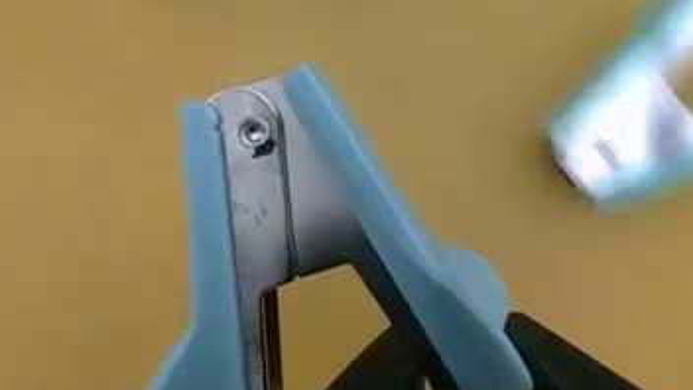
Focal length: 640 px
Between the pale-blue stapler remover at (296,247) and the point at (465,20), which is further from where the shot was taken?
Answer: point at (465,20)
Can you estimate how far the point at (599,0) is from the pale-blue stapler remover at (296,247), in cm? Leave out the unit.
Answer: 10.9
What's the distance from my viewpoint to the point at (599,0), in cm? Leave out the unit.
Answer: 15.2
What's the range from the camera to the point at (298,52), in cm? Leave out the unit.
Answer: 14.4
what depth is the point at (619,225) at
(Unit: cm) Leave out the unit.
Answer: 14.6
In this picture, how far from the camera is the point at (209,253), in cm? Leave out the unit.
Answer: 8.6
Roughly how far is the point at (619,225) from the point at (209,253) in the actual scene, in cm? Leave out the unit.
Answer: 10.2
The point at (170,56) is how far from the camera, in cm? Leave out the unit.
Answer: 14.0
